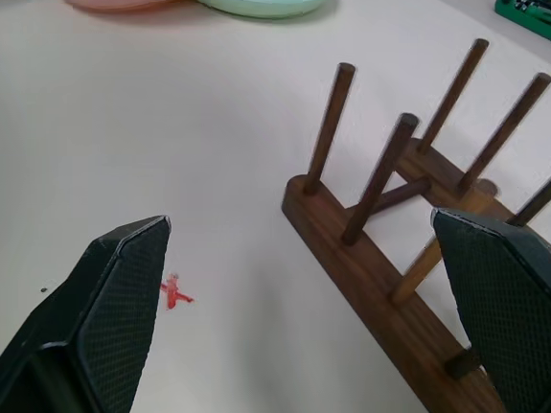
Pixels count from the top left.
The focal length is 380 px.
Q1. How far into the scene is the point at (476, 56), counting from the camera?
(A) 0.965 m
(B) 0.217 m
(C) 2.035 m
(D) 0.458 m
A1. (B) 0.217 m

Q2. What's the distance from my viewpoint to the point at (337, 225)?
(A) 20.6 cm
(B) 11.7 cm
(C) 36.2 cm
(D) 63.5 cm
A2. (A) 20.6 cm

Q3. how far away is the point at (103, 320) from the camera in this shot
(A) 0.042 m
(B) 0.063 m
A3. (B) 0.063 m

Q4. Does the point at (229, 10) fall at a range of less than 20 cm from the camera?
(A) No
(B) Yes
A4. (A) No

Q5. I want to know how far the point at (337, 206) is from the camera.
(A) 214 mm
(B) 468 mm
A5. (A) 214 mm

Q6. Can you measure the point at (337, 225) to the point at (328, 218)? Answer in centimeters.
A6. 0.6 cm

